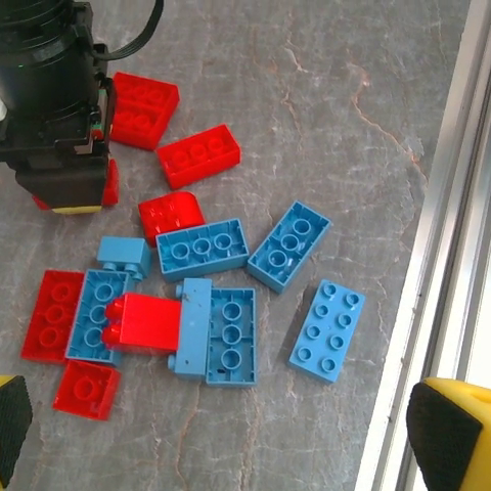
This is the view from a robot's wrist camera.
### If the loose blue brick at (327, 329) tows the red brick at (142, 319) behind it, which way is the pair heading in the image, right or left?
Right

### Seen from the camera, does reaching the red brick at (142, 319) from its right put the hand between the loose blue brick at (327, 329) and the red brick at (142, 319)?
Yes

